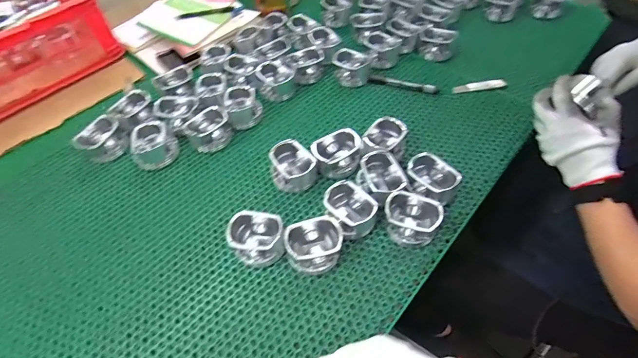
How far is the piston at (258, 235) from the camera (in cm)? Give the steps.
Opposite edges: (225, 238), (283, 238)
Actual size ~ 8.1 cm
Apparent size = 283 - 225 = 58 px
Focal length ~ 330 px
Distance = focal length * actual size / apparent size = 330 * 8.1 / 58 = 46.1 cm
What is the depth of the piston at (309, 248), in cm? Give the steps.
Opposite edges: (283, 241), (343, 241)
Actual size ~ 8.3 cm
Apparent size = 343 - 283 = 60 px
Distance = focal length * actual size / apparent size = 330 * 8.3 / 60 = 45.7 cm
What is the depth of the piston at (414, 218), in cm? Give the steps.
Opposite edges: (384, 211), (444, 211)
Actual size ~ 8.8 cm
Apparent size = 444 - 384 = 60 px
Distance = focal length * actual size / apparent size = 330 * 8.8 / 60 = 48.4 cm
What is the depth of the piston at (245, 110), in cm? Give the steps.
Opposite edges: (242, 85), (242, 130)
Actual size ~ 8.8 cm
Apparent size = 130 - 85 = 45 px
Distance = focal length * actual size / apparent size = 330 * 8.8 / 45 = 64.5 cm
